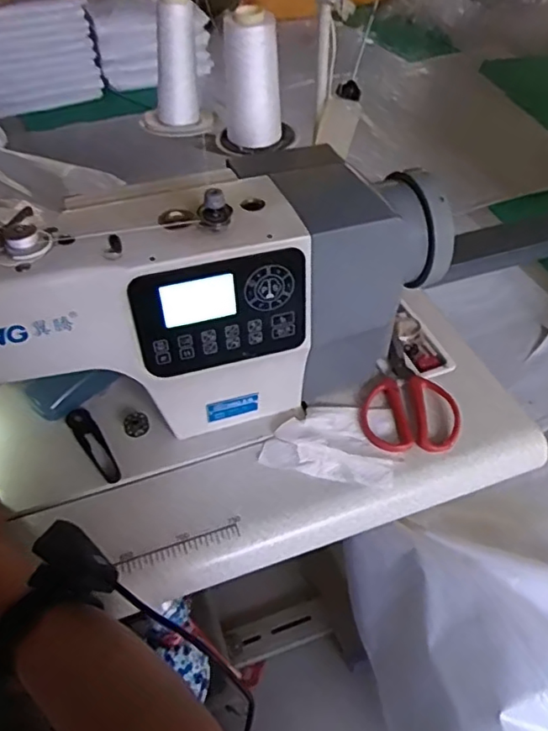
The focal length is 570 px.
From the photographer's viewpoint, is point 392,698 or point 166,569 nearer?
point 166,569

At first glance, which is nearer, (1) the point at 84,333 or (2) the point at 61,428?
(1) the point at 84,333

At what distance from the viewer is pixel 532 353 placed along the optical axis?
1.783m

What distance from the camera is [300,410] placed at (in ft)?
2.091

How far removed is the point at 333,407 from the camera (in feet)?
2.079

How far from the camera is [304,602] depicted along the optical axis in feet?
3.917

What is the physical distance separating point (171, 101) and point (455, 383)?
605 mm

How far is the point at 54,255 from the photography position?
46.1cm

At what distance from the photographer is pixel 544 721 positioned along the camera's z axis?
2.005 ft

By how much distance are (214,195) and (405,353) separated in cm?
33.5

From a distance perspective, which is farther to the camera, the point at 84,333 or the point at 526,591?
the point at 526,591

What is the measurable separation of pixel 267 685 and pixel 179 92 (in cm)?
109.7

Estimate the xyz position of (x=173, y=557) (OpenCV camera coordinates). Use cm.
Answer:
(-9.2, 17.6, 52.5)

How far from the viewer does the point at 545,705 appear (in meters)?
0.609

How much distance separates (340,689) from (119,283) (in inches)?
39.33

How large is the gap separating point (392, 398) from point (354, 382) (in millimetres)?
47

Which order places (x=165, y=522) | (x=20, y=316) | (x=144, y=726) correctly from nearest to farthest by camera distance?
1. (x=144, y=726)
2. (x=20, y=316)
3. (x=165, y=522)

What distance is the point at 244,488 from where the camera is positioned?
23.05 inches

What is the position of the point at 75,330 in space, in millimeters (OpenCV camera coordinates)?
(-163, -29, 471)

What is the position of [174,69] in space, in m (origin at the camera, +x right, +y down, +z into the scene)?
(-0.149, -0.442, 0.855)

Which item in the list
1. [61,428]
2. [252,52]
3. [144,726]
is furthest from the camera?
[252,52]

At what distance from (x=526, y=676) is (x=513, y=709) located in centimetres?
3.7

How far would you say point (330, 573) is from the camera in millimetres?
1198
